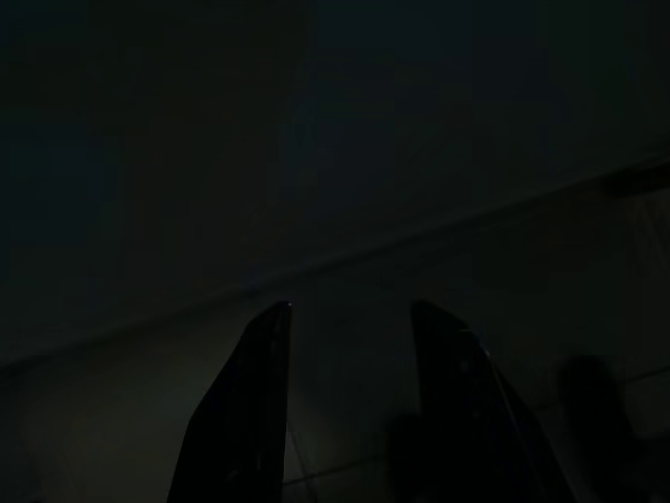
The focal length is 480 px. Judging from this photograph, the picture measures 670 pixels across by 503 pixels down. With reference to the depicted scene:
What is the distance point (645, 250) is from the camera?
0.656 meters

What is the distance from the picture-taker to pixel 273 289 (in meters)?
0.660

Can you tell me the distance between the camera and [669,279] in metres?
0.651

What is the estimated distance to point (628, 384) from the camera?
2.072 feet

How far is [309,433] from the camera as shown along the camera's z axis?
0.641m

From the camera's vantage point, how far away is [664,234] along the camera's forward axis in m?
0.658

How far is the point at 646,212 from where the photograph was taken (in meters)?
0.662

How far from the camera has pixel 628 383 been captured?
63.2 centimetres

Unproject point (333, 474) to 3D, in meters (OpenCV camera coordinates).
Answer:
(-0.002, 0.298, 0.635)

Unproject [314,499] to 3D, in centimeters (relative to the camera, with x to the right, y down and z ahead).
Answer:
(-2.8, 33.2, 63.3)

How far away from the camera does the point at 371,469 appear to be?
0.632 metres

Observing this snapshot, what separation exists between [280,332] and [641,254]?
704 mm

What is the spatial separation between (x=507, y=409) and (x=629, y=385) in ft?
2.230

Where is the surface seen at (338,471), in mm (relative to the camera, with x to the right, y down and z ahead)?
(5, 294, 636)
